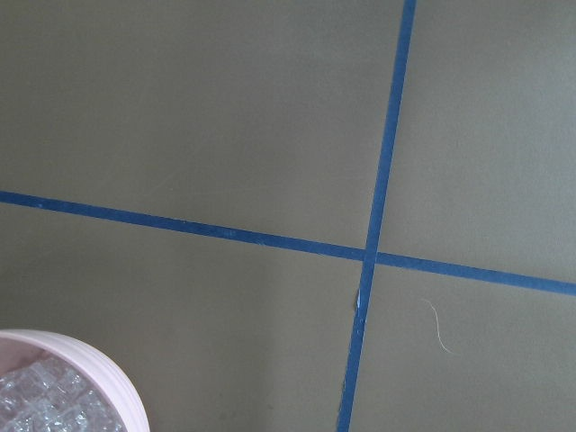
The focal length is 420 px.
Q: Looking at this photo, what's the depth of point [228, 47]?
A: 36.2 cm or so.
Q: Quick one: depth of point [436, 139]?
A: It's 35.3 cm away.
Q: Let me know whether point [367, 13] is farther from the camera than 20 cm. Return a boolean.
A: True
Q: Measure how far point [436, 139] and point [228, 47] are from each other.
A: About 19.7 cm, straight-line.
